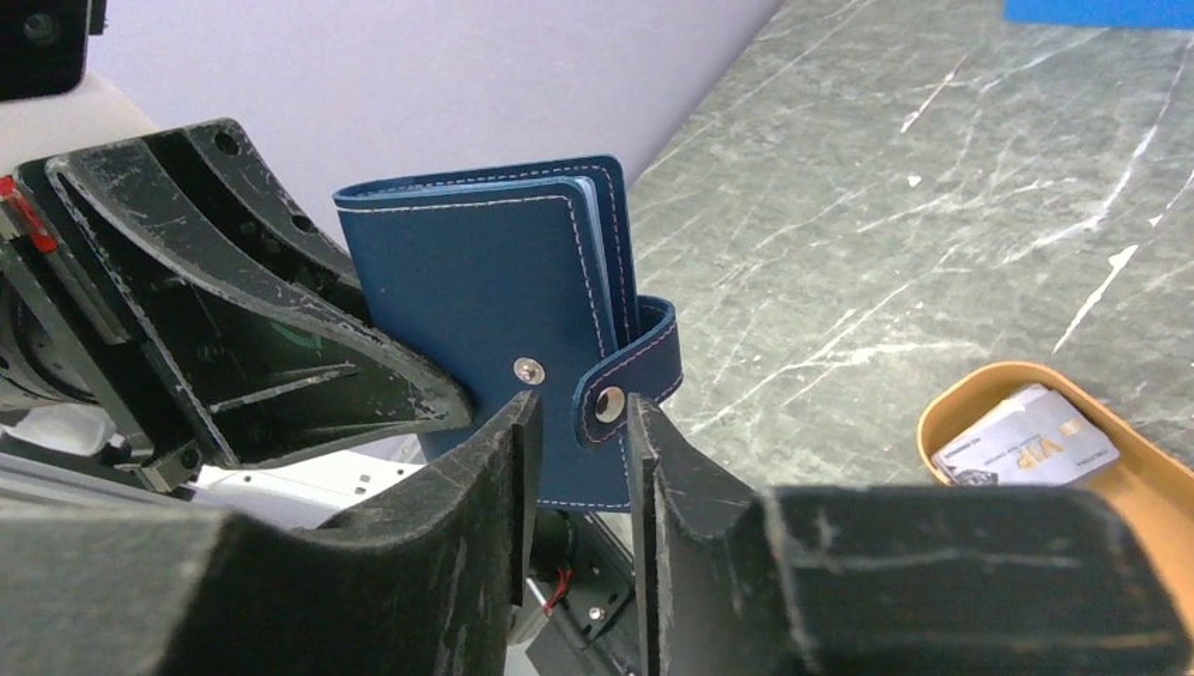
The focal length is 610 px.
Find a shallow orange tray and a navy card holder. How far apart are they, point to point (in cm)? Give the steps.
Shallow orange tray: at (1146, 485), depth ~ 37.1 cm
Navy card holder: at (490, 247), depth ~ 15.2 cm
Gap in the image plane ~ 37.8 cm
Depth gap = 37.1 - 15.2 = 21.9 cm
Total distance = sqrt(gap in the image plane**2 + depth gap**2) = sqrt(37.8**2 + 21.9**2) = 43.7 cm
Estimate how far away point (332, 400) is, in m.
0.186
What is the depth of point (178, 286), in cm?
17.3
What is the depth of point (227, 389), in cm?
18.3
